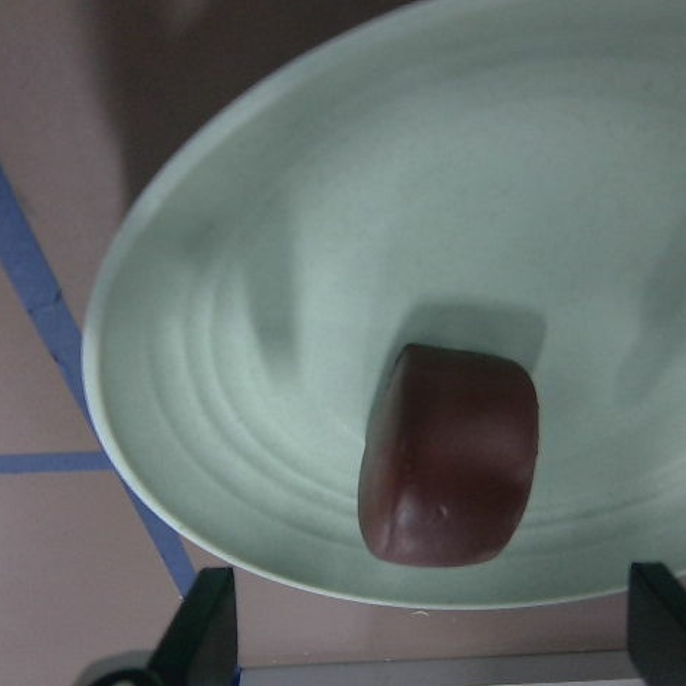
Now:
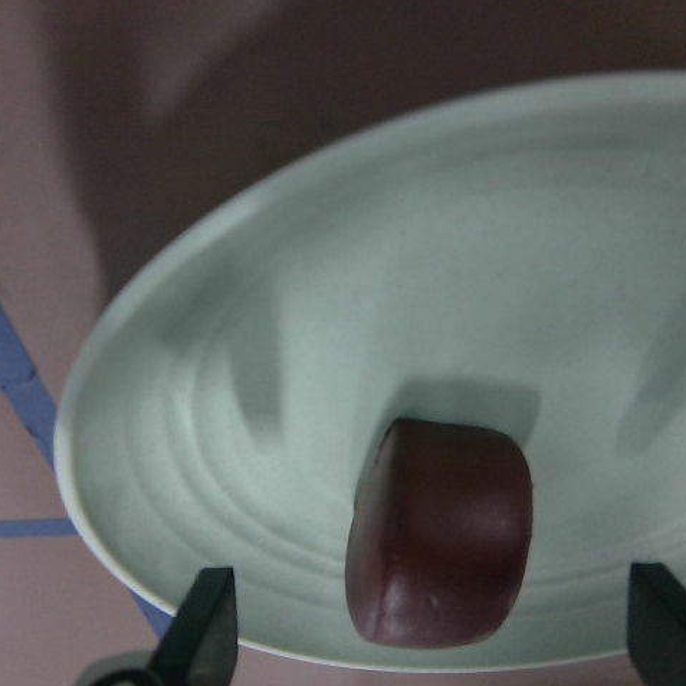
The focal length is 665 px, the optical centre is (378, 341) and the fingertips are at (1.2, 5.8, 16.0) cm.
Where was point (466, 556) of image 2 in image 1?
[475, 472]
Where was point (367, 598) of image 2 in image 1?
[379, 511]
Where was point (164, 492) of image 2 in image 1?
[184, 418]
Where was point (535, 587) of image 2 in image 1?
[539, 526]
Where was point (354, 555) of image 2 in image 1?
[366, 475]
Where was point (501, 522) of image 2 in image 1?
[509, 444]
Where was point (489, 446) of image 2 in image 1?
[498, 371]
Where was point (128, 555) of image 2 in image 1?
[150, 477]
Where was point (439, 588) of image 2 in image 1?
[449, 499]
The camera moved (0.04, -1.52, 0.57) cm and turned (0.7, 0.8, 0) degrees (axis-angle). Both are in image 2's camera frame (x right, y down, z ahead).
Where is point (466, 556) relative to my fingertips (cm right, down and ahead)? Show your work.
Same point in image 1: (475, 472)
Lens distortion: small
With the camera's turn undone = (475, 472) rotated by (-0.7, -0.8, 0) degrees = (466, 480)
Shift in y = 480 − 556 = -76 px
Pixels from centre = 480 − 341 = 139 px
Depth = (focal length × move down − pixels from centre × move ahead) ÷ shift = (665 × (-1.52) − 139 × 0.57) ÷ (-76) = (-1010.8 − 79.23) ÷ (-76) = -1090.03 ÷ (-76) = 14.3 cm
Right of the camera = (x − centre x) × depth ÷ focal length = (466 − 378) × 14.3 ÷ 665 = 1.9 cm
Down from the camera = (y − centre y) × depth ÷ focal length = (556 − 341) × 14.3 ÷ 665 = 4.6 cm
Offset = (right, down, depth) − fingertips = (1.9, 4.6, 14.3) − (1.2, 5.8, 16.0) = (0.7, -1.2, -1.7) cm
Would the fingertips close on that exact spot? maybe
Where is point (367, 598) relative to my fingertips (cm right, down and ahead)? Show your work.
Same point in image 1: (379, 511)
Lens distortion: small
With the camera's turn undone = (379, 511) rotated by (-0.7, -0.8, 0) degrees = (370, 520)
Shift in y = 520 − 598 = -78 px
Pixels from centre = 520 − 341 = 179 px
Depth = (focal length × move down − pixels from centre × move ahead) ÷ shift = (665 × (-1.52) − 179 × 0.57) ÷ (-78) = (-1010.8 − 102.03) ÷ (-78) = -1112.83 ÷ (-78) = 14.3 cm
Right of the camera = (x − centre x) × depth ÷ focal length = (367 − 378) × 14.3 ÷ 665 = -0.2 cm
Down from the camera = (y − centre y) × depth ÷ focal length = (598 − 341) × 14.3 ÷ 665 = 5.5 cm
Offset = (right, down, depth) − fingertips = (-0.2, 5.5, 14.3) − (1.2, 5.8, 16.0) = (-1.4, -0.3, -1.7) cm
Would the fingertips close on that exact spot? yes
